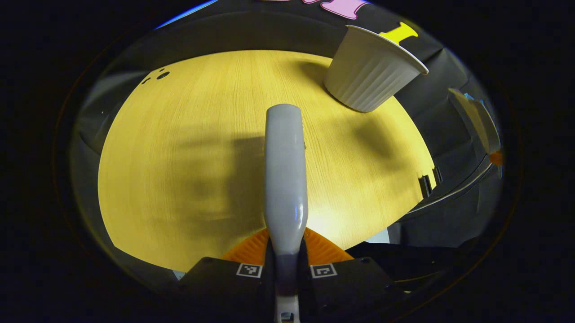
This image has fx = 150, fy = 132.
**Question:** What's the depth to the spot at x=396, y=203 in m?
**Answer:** 0.239

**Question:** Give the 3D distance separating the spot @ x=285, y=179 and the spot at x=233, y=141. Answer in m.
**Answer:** 0.139

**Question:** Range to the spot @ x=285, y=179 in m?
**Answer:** 0.099

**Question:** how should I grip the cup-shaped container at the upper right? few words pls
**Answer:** gently by the sides, without crushing it

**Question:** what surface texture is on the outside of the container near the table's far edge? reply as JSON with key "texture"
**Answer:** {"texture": "vertical ribs"}

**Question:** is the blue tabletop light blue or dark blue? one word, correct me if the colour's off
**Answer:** Yellow

